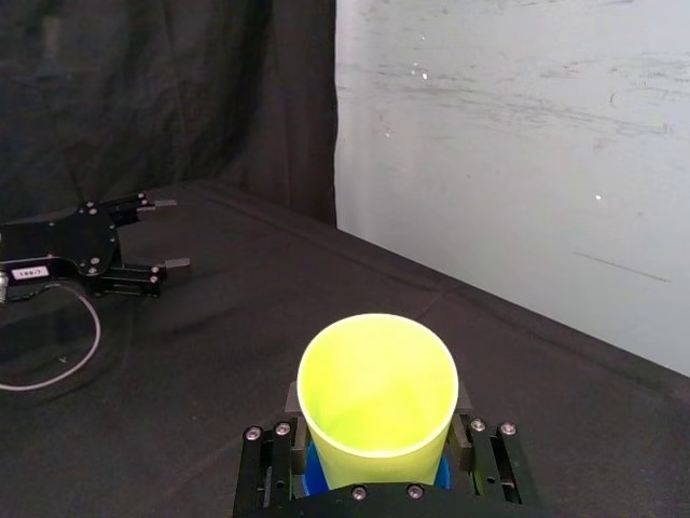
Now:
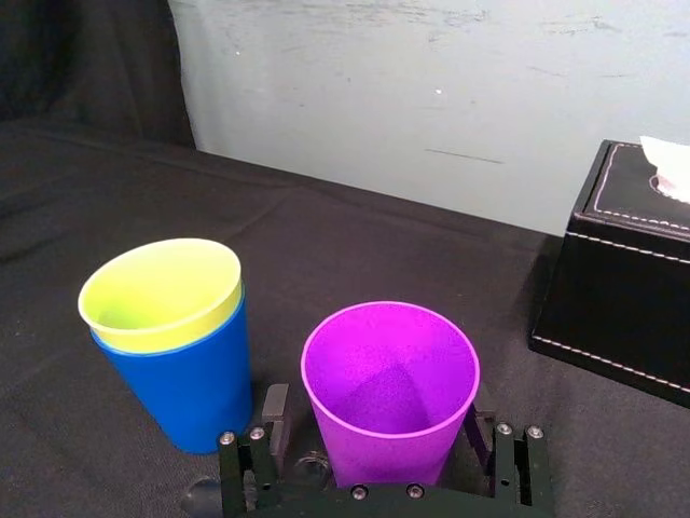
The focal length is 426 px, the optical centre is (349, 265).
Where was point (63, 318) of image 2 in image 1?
[230, 408]
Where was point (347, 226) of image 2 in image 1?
[502, 349]
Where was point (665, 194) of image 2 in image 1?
out of view
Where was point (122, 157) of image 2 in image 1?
[279, 231]
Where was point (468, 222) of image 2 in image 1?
[642, 369]
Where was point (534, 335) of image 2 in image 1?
out of view
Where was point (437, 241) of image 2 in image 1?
[606, 388]
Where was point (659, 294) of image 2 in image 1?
out of view
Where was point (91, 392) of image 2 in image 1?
hidden
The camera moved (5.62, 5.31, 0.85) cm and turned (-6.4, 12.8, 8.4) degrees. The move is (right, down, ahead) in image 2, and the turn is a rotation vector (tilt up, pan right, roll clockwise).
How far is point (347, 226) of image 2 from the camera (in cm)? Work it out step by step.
Match in image 1: (502, 349)
Lens distortion: small
Corrected for the turn = (502, 349) rotated by (6.4, -12.8, -8.4) degrees = (406, 282)
Shift in x = 406 - 347 = 59 px
Pixels from centre = 406 - 349 = 57 px
Depth = (focal length · move right - pixels from centre · move ahead) / shift = (426 · 5.62 - 57 · 0.85) / 59 = (2394.12 - 48.45) / 59 = 2345.67 / 59 = 39.8 cm
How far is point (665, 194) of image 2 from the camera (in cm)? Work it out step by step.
Match in image 1: out of view, so can't triangulate
Estimated depth ≈ 22.2 cm
